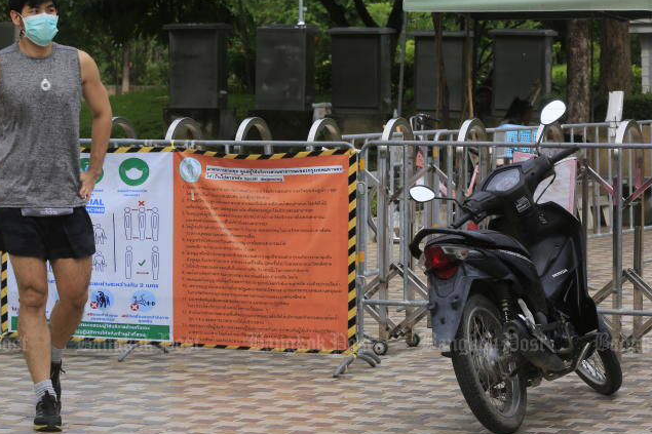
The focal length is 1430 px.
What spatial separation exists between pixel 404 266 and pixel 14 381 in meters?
2.34

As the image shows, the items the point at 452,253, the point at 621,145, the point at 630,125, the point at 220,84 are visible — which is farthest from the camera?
the point at 220,84

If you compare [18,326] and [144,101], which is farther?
[144,101]

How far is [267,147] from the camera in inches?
336

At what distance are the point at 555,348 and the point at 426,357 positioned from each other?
5.66 ft

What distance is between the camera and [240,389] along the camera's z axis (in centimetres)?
759

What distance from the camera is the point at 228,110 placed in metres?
22.3

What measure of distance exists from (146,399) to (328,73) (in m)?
29.8

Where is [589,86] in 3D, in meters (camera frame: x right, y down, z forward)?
(3.98, -1.97, 21.58)

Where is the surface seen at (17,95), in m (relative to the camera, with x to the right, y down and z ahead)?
(-1.43, -0.56, 6.58)

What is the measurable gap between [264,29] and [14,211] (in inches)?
612

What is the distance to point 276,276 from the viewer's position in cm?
806

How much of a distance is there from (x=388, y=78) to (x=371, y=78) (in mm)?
404

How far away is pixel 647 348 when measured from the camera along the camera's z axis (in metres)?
8.83

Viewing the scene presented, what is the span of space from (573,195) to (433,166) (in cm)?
102

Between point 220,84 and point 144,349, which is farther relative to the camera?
point 220,84

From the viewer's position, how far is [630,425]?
6.72 metres

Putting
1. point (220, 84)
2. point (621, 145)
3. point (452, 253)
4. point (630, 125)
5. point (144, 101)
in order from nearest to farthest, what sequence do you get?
point (452, 253) → point (621, 145) → point (630, 125) → point (220, 84) → point (144, 101)

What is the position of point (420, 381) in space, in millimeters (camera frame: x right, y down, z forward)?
(516, 898, 7838)

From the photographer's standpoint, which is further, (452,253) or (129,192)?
(129,192)

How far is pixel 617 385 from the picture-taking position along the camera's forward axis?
7.35 metres

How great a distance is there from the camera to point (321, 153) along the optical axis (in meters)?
7.91

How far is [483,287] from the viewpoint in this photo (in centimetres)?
654
